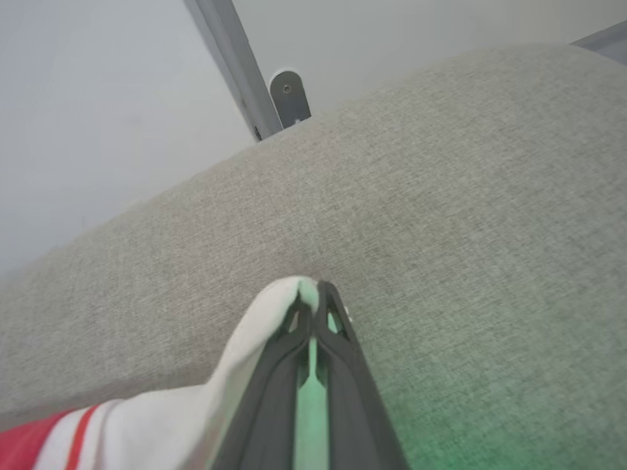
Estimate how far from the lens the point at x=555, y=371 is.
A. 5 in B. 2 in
A. 5 in
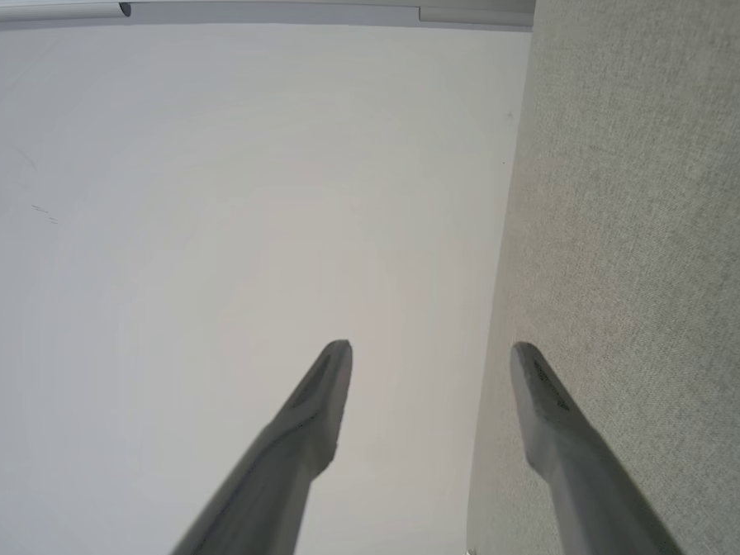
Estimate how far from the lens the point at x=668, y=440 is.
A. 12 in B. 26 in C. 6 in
C. 6 in
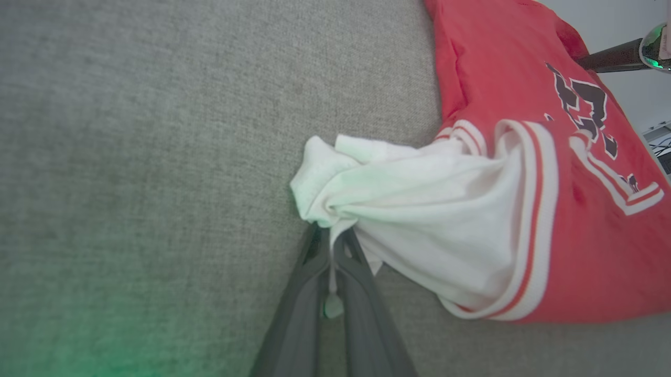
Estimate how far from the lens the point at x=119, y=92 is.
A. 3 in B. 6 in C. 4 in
A. 3 in
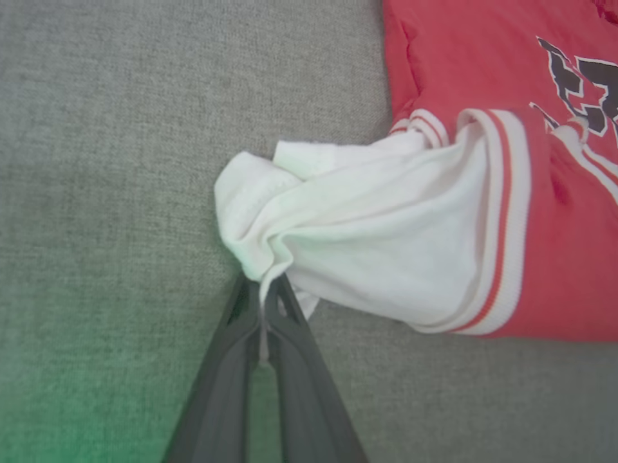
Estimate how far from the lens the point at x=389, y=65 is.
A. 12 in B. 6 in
B. 6 in
